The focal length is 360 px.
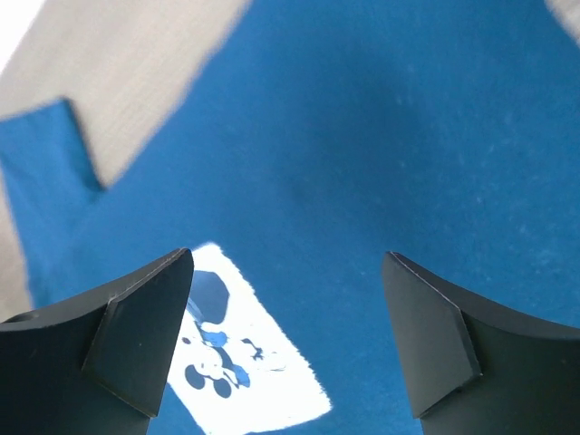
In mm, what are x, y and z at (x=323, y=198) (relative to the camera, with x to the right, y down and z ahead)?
(25, -15, 274)

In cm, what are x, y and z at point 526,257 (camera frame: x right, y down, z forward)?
(15.2, 2.6, 22.8)

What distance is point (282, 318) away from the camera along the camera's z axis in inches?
12.28

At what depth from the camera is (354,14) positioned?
241 millimetres

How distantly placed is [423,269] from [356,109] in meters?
0.162

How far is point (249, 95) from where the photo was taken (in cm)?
28.4

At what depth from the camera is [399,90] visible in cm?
23.8

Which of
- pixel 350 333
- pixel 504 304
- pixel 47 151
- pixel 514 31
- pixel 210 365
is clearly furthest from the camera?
pixel 47 151

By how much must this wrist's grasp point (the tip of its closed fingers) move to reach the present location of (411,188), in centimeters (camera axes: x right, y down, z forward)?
(8.7, -3.8, 9.8)

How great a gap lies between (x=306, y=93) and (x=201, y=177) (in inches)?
4.72

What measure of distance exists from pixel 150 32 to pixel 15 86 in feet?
0.689

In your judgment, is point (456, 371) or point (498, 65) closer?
point (456, 371)

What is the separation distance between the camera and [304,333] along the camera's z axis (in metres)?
0.306

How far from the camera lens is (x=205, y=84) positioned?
0.980ft

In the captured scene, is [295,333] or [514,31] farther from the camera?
[295,333]

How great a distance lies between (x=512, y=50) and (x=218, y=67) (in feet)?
0.687

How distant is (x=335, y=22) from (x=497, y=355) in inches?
9.55

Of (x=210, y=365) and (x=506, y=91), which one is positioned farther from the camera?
(x=210, y=365)

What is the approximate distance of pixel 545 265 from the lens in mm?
225

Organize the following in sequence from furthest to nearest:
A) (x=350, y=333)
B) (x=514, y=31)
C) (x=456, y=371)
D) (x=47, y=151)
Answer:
(x=47, y=151)
(x=350, y=333)
(x=514, y=31)
(x=456, y=371)

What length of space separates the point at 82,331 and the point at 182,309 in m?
0.068

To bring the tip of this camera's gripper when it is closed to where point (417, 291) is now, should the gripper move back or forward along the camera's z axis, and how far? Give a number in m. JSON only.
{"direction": "back", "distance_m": 0.040}

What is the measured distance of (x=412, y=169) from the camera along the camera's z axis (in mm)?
245

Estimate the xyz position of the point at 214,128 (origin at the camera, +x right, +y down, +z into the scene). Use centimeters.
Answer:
(-6.6, -7.6, 30.3)

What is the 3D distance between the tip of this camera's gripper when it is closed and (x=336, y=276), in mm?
142

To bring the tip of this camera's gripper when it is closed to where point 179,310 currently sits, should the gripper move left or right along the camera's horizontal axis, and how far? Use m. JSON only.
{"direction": "left", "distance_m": 0.040}

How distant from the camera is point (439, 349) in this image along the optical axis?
9.3 centimetres
